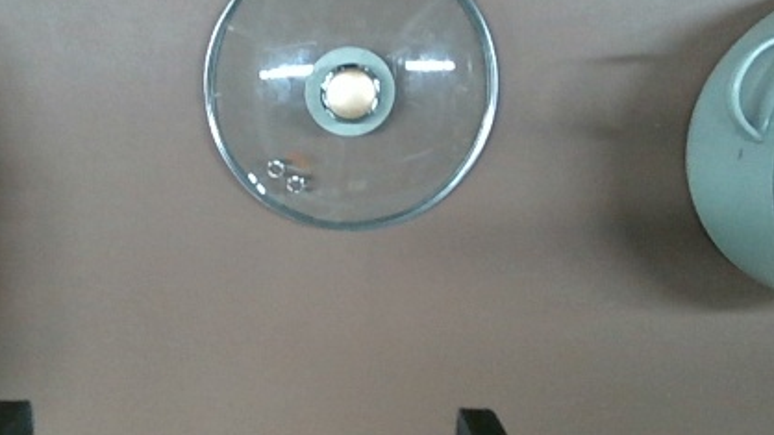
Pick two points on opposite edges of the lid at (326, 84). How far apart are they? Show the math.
Actual size ≈ 24.3 cm
Edges: (204, 84), (497, 84)
Size in the image = 497 − 204 = 293 px
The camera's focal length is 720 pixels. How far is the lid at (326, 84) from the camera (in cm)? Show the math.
Distance = focal length × actual size ÷ size in the image = 720 × 24.3 ÷ 293 = 59.7 cm
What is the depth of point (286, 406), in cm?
64.9
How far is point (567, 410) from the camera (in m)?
0.635
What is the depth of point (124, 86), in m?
0.609
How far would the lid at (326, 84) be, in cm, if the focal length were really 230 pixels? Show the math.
Distance = focal length × actual size ÷ size in the image = 230 × 24.3 ÷ 293 = 19.1 cm
